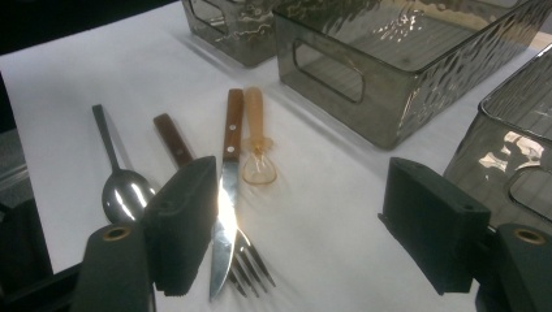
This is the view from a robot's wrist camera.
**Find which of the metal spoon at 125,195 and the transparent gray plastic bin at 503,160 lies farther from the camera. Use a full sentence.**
Given the metal spoon at 125,195 and the transparent gray plastic bin at 503,160, the farther one from the lens is the metal spoon.

